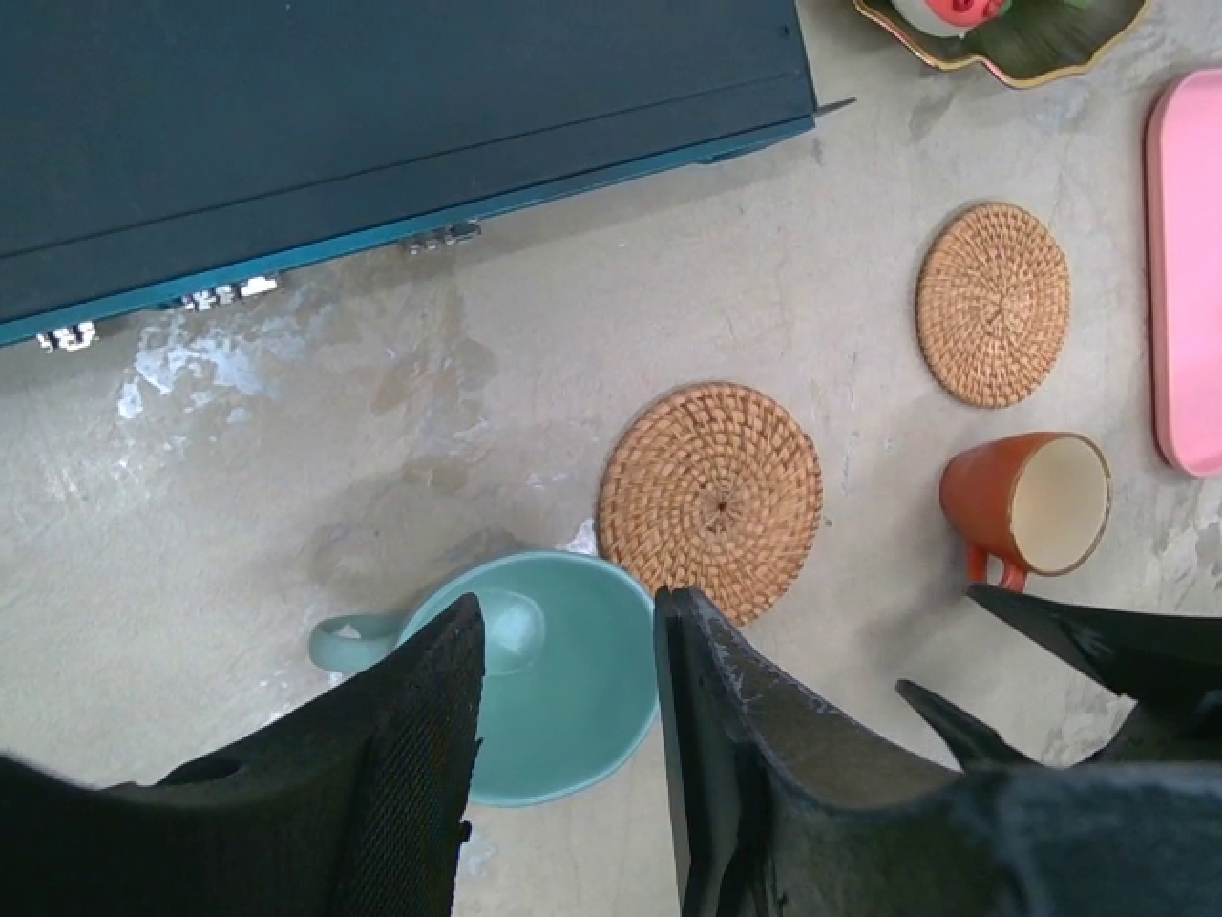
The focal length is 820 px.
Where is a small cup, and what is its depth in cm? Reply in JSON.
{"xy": [1026, 488], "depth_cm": 35.9}
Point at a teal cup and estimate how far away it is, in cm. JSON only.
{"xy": [569, 677], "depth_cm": 30.3}
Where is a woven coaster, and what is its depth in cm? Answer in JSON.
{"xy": [711, 482], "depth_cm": 34.7}
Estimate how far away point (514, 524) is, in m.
0.320
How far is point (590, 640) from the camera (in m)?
0.298
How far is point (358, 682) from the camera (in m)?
0.100
